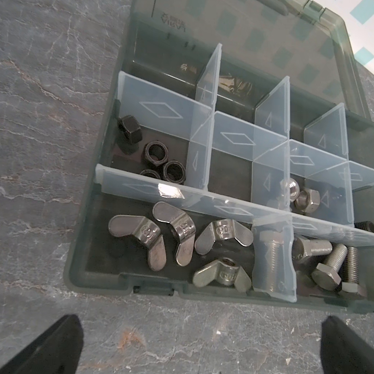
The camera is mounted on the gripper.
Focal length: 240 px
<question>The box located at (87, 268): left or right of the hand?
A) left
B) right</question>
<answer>A</answer>
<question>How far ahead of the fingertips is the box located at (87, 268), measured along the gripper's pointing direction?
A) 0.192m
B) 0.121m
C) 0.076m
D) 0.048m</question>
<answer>C</answer>
